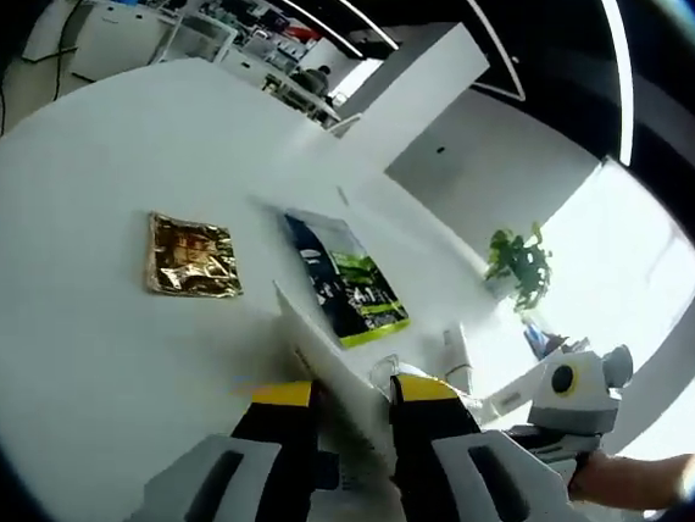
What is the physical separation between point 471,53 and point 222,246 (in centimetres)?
333.2

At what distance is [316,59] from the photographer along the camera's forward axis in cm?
463.5

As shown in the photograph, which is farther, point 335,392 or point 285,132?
point 285,132

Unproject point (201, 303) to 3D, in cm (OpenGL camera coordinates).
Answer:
(-8.2, -2.4, -12.8)

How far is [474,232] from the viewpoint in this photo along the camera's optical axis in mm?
2598

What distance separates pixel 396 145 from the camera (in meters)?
2.77

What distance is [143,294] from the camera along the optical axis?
102 mm

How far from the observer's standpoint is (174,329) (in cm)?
10.5

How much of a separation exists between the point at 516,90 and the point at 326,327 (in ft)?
12.64

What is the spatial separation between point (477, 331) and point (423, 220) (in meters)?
0.54

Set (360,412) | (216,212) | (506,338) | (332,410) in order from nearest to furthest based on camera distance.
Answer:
(360,412), (332,410), (216,212), (506,338)

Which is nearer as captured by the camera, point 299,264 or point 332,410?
point 332,410

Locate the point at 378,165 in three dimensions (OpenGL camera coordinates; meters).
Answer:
(0.365, 1.136, -2.905)

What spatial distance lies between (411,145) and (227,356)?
13.033 ft

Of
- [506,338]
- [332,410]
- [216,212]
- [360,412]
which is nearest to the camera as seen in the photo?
[360,412]

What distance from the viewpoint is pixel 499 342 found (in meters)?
0.51

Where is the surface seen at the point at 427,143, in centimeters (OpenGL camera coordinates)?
(114.7, 170.3, -333.3)

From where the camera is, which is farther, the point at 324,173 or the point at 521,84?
the point at 521,84

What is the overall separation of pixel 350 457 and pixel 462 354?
18.5 cm

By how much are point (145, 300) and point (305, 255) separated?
143 millimetres

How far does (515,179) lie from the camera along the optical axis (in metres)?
2.36

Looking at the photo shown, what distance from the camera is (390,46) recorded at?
3.98m

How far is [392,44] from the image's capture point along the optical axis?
11.782ft
